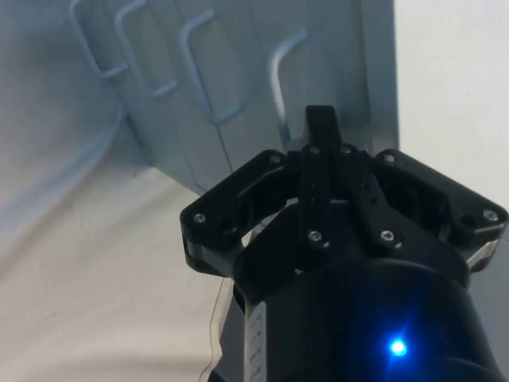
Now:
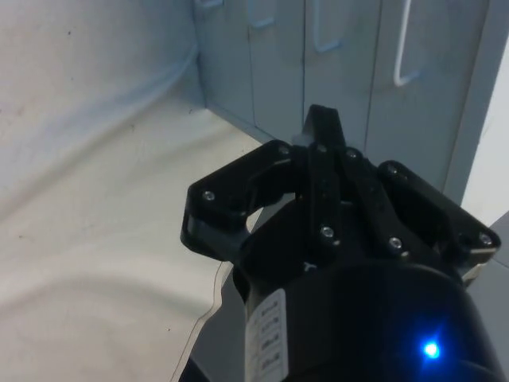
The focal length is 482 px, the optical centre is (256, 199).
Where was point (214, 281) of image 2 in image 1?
[209, 333]
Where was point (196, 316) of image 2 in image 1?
[197, 371]
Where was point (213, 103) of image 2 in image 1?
[156, 161]
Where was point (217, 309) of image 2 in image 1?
[218, 361]
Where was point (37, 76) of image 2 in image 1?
out of view
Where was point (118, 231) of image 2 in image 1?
[84, 313]
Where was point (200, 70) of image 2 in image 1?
[133, 130]
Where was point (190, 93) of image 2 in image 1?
[129, 156]
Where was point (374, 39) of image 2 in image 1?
[269, 99]
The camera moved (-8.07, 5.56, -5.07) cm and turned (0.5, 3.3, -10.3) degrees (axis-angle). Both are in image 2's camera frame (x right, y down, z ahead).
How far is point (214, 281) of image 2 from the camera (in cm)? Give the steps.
Match in image 1: (209, 333)
Lens distortion: small
With the camera's turn undone = (209, 333) rotated by (-0.5, -3.3, 10.3) degrees = (157, 326)
Parallax in x = 157 - 214 = -57 px
Pixels from centre = 157 - 256 = -99 px
Depth = (focal length * move right - pixels from centre * move ahead) / parallax = (482 * (-8.07) - (-99) * (-5.07)) / (-57) = (-3889.74 - 501.93) / (-57) = -4391.67 / (-57) = 77.0 cm
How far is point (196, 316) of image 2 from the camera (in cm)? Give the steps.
Match in image 1: (197, 371)
Lens distortion: small
With the camera's turn undone = (197, 371) rotated by (-0.5, -3.3, 10.3) degrees = (138, 362)
Parallax in x = 138 - 196 = -58 px
Pixels from centre = 138 - 256 = -118 px
Depth = (focal length * move right - pixels from centre * move ahead) / parallax = (482 * (-8.07) - (-118) * (-5.07)) / (-58) = (-3889.74 - 598.26) / (-58) = -4488 / (-58) = 77.4 cm
